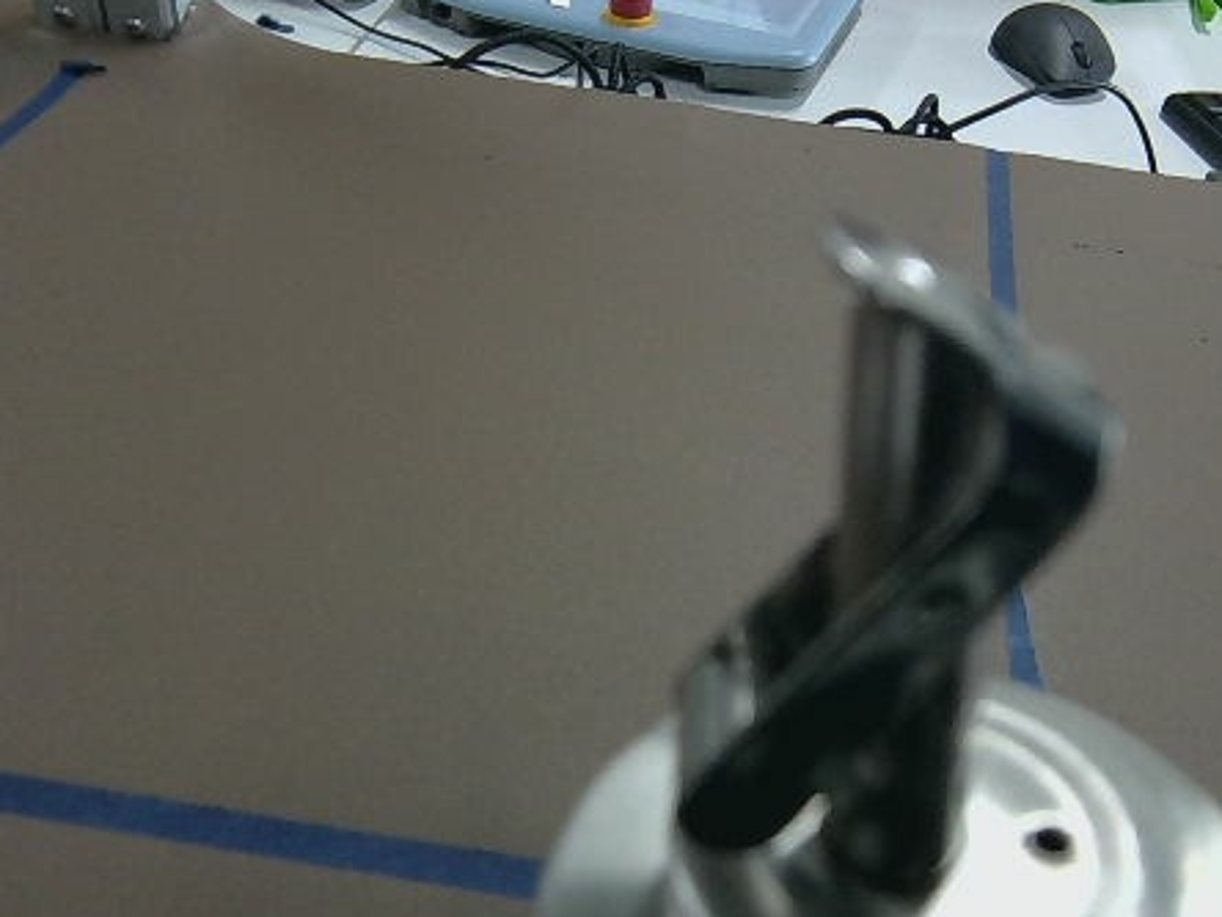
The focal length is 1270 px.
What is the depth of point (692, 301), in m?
0.47
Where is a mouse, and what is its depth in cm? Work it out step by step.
Pixel: (1047, 39)
Edges: (989, 44), (1107, 44)
Size in pixels = 1107 − 989 = 118 px
Real size ≈ 8.2 cm
Depth = focal length × real size ÷ size in pixels = 1270 × 8.2 ÷ 118 = 88.3 cm
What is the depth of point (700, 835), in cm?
16.4
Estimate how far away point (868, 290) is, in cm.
13.9
